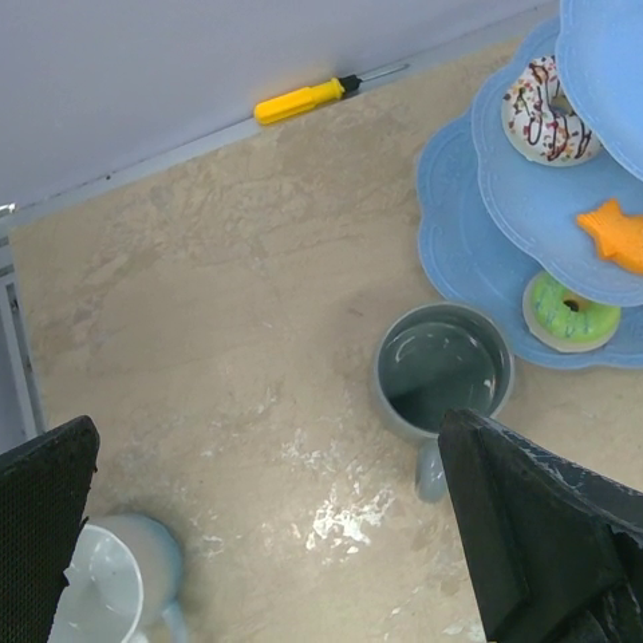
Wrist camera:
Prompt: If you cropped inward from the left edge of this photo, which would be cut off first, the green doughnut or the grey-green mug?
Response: the grey-green mug

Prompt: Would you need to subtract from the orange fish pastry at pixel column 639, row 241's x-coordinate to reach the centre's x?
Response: yes

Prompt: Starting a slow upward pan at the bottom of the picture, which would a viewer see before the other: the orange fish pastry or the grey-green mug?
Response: the grey-green mug

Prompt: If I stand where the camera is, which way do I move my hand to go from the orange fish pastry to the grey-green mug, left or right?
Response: left

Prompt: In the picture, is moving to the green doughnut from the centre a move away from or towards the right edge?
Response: towards

